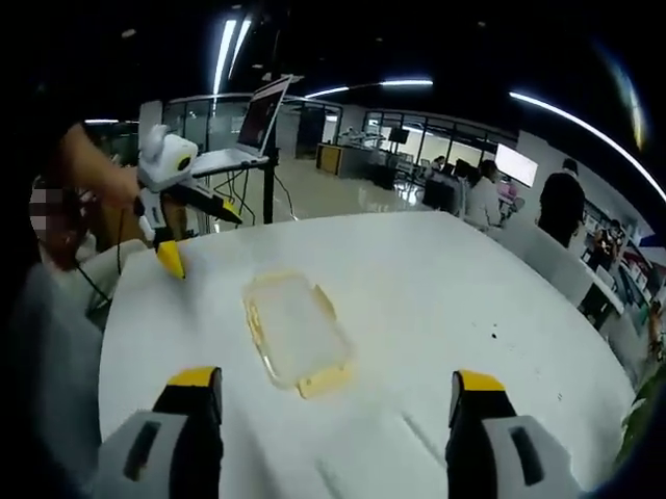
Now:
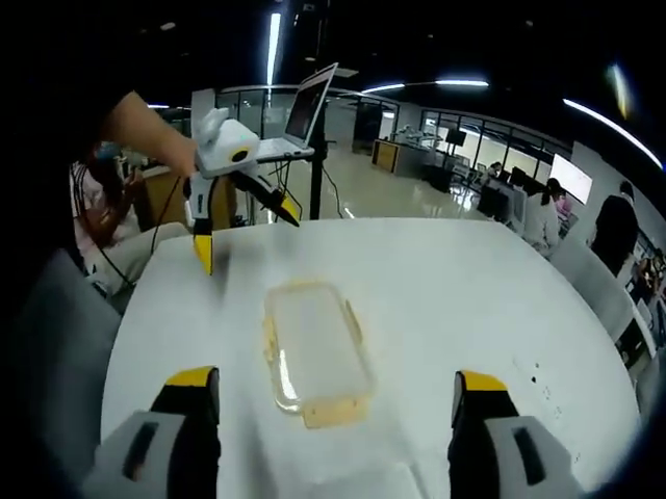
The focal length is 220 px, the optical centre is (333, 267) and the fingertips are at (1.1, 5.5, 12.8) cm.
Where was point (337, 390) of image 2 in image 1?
[323, 361]
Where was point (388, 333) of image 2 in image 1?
[358, 308]
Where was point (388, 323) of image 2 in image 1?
[356, 301]
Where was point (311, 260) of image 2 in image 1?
[278, 256]
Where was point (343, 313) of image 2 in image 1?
[314, 295]
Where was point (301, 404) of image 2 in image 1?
[294, 378]
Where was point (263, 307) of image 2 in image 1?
[242, 300]
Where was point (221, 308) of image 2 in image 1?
[199, 308]
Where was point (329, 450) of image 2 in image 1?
[328, 413]
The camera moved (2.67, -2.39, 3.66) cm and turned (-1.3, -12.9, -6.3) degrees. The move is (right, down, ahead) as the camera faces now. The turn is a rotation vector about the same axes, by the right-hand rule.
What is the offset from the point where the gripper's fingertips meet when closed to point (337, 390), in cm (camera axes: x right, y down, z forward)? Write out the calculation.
Match in image 1: (323, 361)
Lens distortion: too large to triangulate
Depth ≈ 20.3 cm
Right of the camera ≈ 0.5 cm
Down from the camera ≈ 12.9 cm
Offset = (right, down, depth) - fingertips = (0.5, 12.9, 20.3) - (1.1, 5.5, 12.8) = (-0.6, 7.4, 7.5) cm
Between the fingers? no
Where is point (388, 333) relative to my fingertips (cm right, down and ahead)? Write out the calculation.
Match in image 1: (358, 308)
Lens distortion: too large to triangulate
Depth ≈ 27.1 cm
Right of the camera ≈ 7.2 cm
Down from the camera ≈ 8.6 cm
Offset = (right, down, depth) - fingertips = (7.2, 8.6, 27.1) - (1.1, 5.5, 12.8) = (6.1, 3.1, 14.3) cm
Between the fingers? no
